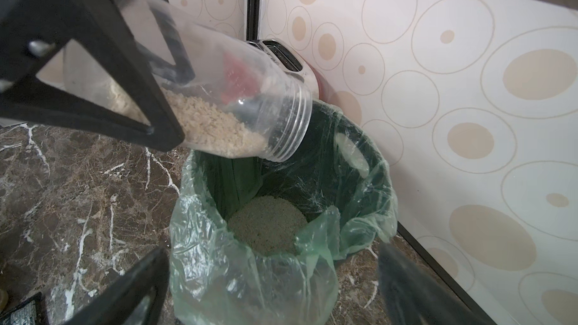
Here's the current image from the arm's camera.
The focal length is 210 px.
<question>Looking at the image, is the green bin liner at pixel (234, 287) situated on the gripper's left or right? Answer in a sentence.</question>
<answer>For the green bin liner at pixel (234, 287), it's left.</answer>
<question>In the wrist image, what vertical offset does the green bin liner at pixel (234, 287) have from the end effector's pointing axis? Answer in a sentence.</question>
<answer>That's 53 mm down, gripper frame.</answer>
<question>Determine if the end effector, advanced 30 mm along its pointing direction, would still be short of the green bin liner at pixel (234, 287).</question>
<answer>No</answer>
